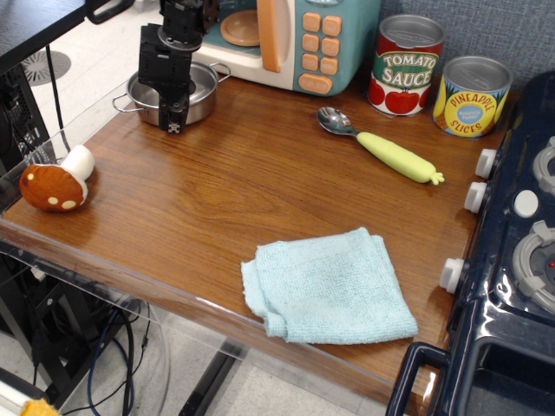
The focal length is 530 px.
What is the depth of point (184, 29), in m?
0.463
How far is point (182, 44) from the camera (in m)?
0.472
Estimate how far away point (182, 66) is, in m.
0.491
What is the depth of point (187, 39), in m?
0.470
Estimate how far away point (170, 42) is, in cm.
47.0
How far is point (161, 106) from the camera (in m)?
0.513
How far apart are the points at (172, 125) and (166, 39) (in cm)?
7.7
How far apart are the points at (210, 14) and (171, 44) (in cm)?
4.4
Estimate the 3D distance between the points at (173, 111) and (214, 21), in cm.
9.2
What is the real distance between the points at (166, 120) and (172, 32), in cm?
9.9
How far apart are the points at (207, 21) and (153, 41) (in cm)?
5.1
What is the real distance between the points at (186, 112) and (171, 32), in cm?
8.1
